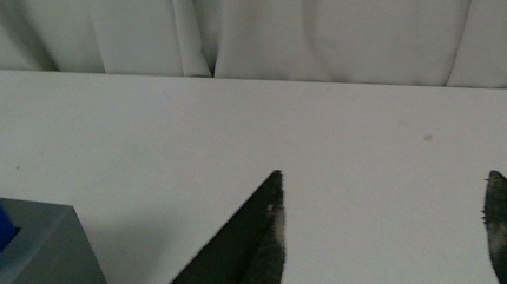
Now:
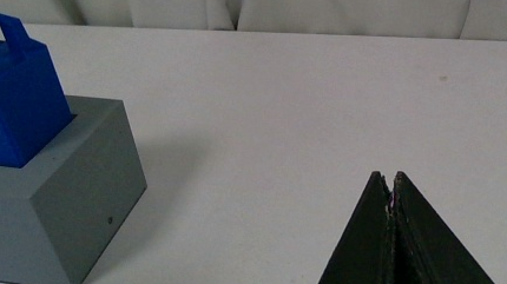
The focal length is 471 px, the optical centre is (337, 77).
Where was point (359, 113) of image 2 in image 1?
[338, 183]
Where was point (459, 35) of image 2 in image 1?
[445, 83]
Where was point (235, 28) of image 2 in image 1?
[212, 75]
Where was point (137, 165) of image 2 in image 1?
[94, 266]
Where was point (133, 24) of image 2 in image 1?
[105, 69]
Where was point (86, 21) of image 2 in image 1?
[56, 66]
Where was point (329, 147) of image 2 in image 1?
[305, 228]
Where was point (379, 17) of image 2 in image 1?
[361, 65]
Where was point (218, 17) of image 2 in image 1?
[193, 62]
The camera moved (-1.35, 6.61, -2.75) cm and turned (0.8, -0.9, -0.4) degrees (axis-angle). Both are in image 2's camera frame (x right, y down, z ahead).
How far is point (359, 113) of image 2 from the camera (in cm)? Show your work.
Match in image 1: (338, 183)
Lens distortion: small
With the camera's turn undone = (338, 183) rotated by (-0.8, 0.9, 0.4) degrees = (345, 190)
Shift in y = 190 − 113 = 77 px
Pixels from centre = 190 − 77 = 113 px
Depth = (focal length × move down − pixels from centre × move ahead) ÷ shift = (471 × 6.61 − 113 × (-2.75)) ÷ 77 = (3113.31 − (-310.75)) ÷ 77 = 3424.06 ÷ 77 = 44.5 cm
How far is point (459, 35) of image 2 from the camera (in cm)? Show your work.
Match in image 1: (445, 83)
Lens distortion: small
With the camera's turn undone = (445, 83) rotated by (-0.8, 0.9, 0.4) degrees = (453, 90)
Shift in y = 90 − 35 = 55 px
Pixels from centre = 90 − 77 = 13 px
Depth = (focal length × move down − pixels from centre × move ahead) ÷ shift = (471 × 6.61 − 13 × (-2.75)) ÷ 55 = (3113.31 − (-35.75)) ÷ 55 = 3149.06 ÷ 55 = 57.3 cm
